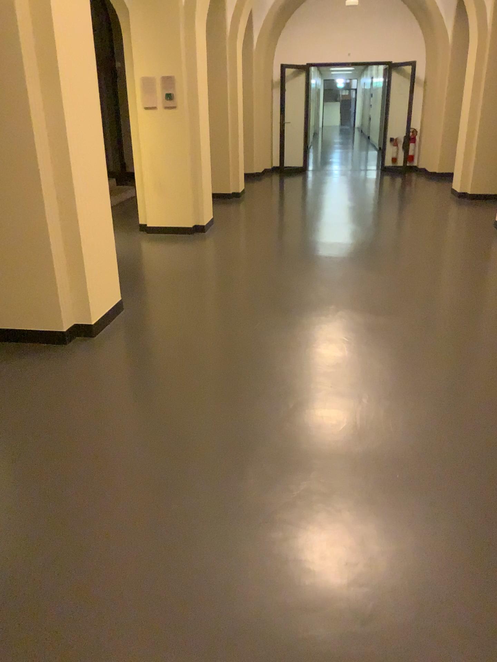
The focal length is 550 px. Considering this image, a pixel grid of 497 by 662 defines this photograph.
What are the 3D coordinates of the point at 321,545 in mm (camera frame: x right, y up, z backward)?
(252, -760, -1873)

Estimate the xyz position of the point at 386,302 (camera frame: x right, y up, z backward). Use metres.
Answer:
(1.05, 0.16, -4.15)

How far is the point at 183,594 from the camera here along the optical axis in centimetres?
169

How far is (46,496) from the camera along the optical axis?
212cm

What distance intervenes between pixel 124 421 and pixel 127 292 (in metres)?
1.99

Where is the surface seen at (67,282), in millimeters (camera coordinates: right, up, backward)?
(-1137, 265, -3457)

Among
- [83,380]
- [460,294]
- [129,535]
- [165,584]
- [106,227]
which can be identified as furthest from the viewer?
[460,294]

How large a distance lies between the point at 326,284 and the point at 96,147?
6.84 feet

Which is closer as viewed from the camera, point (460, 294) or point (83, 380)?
point (83, 380)

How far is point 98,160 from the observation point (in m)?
3.57

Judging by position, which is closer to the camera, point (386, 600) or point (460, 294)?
point (386, 600)

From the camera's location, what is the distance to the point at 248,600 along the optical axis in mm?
1677

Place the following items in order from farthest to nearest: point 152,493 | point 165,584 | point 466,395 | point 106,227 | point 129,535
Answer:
point 106,227
point 466,395
point 152,493
point 129,535
point 165,584

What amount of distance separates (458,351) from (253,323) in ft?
4.36

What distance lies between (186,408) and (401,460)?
105 centimetres

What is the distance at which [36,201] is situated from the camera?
10.5 feet

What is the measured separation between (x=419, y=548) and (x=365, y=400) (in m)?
1.00

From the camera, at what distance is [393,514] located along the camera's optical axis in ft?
6.60

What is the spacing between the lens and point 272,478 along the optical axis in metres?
2.22

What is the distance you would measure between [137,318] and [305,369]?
4.56ft

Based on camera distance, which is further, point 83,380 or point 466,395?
point 83,380

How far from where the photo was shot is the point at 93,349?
3391 millimetres

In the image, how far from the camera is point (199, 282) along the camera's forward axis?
464 centimetres
